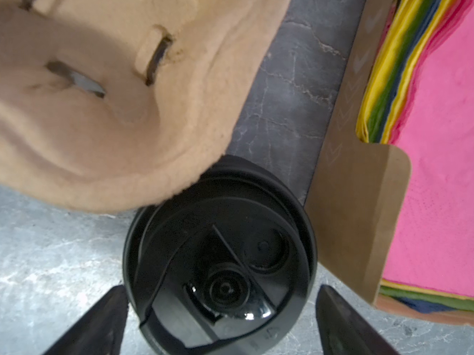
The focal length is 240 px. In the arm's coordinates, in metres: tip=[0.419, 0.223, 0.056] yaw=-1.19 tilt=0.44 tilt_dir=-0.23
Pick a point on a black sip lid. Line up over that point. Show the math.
Black sip lid: pixel (221, 257)
Going straight down, the gripper lands at: (217, 297)
Gap right in the picture ~ 0.001 m
Gap up in the picture ~ 0.014 m
Picture right, in the arm's axes = (cos(yaw), sin(yaw)) = (cos(-1.19), sin(-1.19)) = (0.372, -0.928)
Picture up, in the arm's axes = (-sin(yaw), cos(yaw)) = (0.928, 0.372)
Move = gap right * picture right + gap up * picture up = 0.001 * (0.372, -0.928) + 0.014 * (0.928, 0.372) = (0.013, 0.004) m
Goal = tip + move = (0.419, 0.223) + (0.013, 0.004) = (0.432, 0.227) m
Length of the move = sqrt(0.013**2 + 0.004**2) = 0.014 m
Already lined up (within 0.02 m)? 0.014 < 0.02, so yes
